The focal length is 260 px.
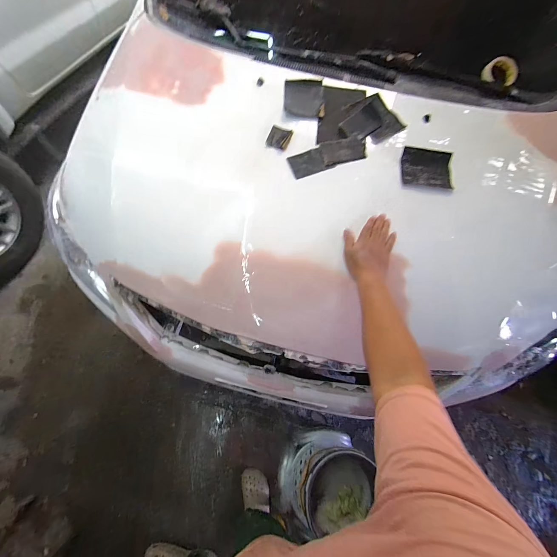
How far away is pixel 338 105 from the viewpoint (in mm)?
772

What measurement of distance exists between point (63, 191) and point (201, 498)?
136.2 cm

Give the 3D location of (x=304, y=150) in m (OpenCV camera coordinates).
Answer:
(0.070, -0.349, 0.717)

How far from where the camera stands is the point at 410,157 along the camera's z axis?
0.72m

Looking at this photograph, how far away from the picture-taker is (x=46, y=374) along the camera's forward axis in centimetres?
141.2

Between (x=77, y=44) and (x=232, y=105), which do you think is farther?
(x=77, y=44)

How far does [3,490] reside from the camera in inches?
45.86

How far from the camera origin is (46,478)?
47.08 inches

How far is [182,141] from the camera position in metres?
0.74

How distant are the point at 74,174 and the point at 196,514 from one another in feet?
4.68

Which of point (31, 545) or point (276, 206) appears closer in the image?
point (276, 206)

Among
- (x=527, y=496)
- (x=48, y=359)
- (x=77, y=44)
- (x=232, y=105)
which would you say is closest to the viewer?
(x=232, y=105)

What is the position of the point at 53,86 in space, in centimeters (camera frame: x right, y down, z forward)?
(-152.2, -129.7, 178.6)

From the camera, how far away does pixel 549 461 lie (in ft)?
4.35

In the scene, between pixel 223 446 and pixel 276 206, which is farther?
pixel 223 446

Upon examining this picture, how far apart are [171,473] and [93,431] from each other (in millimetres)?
437

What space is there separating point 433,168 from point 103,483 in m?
1.84

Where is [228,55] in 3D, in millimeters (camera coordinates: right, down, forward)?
(-161, -714, 843)

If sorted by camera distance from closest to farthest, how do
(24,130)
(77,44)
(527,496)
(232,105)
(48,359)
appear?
(232,105), (527,496), (48,359), (24,130), (77,44)

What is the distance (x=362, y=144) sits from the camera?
2.418ft

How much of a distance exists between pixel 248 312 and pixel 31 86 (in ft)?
7.24

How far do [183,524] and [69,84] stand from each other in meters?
2.92

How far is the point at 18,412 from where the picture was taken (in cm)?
132.0
